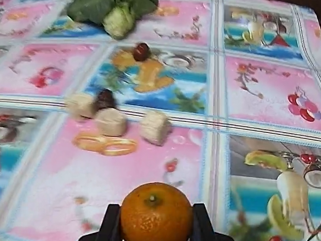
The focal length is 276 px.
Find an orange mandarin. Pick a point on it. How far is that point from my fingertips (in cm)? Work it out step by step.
Where the fingertips would meet: at (155, 219), depth ≈ 12.9 cm
Orange mandarin: at (157, 219), depth ≈ 9.5 cm
Ahead = object depth − fingertip depth = 9.5 − 12.9 = -3.4 cm
Right of the fingertips ≈ 0.0 cm
Down from the fingertips ≈ -1.0 cm
Distance = √(ahead² + right² + down²) = √((-3.4)² + 0.0² + (-1.0)²) = 3.5 cm
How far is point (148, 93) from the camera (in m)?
0.27
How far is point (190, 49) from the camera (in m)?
0.33
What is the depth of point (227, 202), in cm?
17.9
